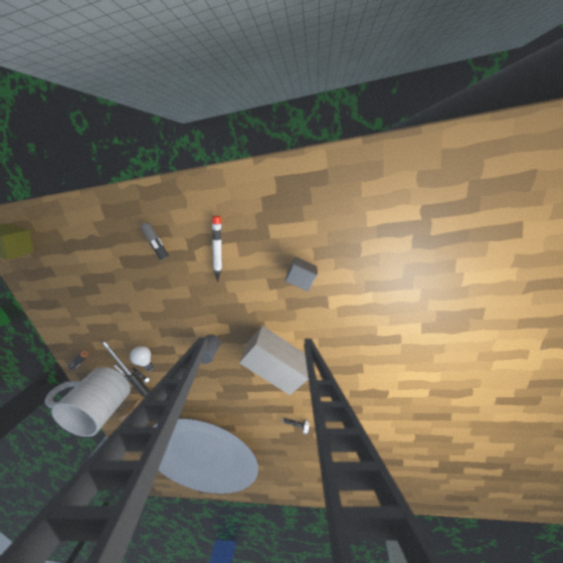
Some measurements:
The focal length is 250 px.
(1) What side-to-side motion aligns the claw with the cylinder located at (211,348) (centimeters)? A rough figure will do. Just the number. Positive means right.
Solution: -9
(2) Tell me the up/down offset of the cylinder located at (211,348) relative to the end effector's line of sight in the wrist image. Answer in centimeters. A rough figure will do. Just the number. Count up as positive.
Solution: -17
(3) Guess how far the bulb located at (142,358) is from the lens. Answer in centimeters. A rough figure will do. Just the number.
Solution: 42
